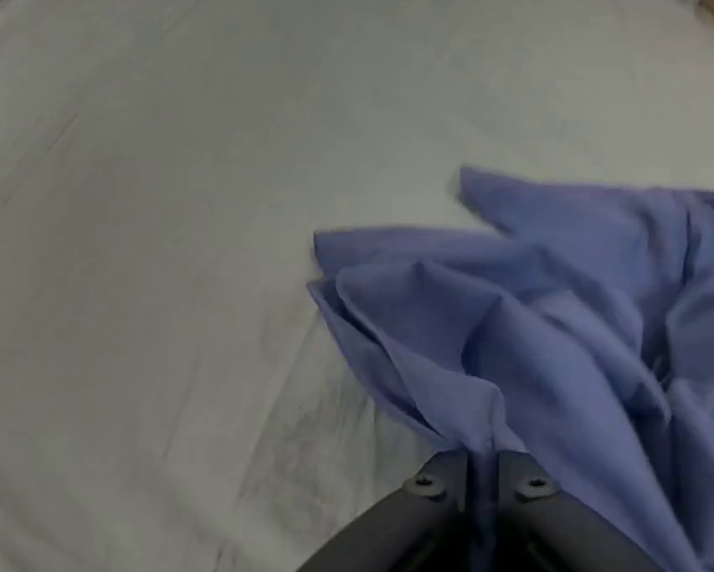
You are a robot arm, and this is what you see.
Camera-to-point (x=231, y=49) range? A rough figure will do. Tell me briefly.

16in from the camera.

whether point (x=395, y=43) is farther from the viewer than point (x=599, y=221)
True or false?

True.

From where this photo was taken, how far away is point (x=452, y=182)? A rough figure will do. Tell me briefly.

13in from the camera.

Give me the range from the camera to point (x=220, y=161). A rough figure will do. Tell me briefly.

Approximately 13in.

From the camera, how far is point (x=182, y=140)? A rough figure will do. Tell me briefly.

Its depth is about 13in.

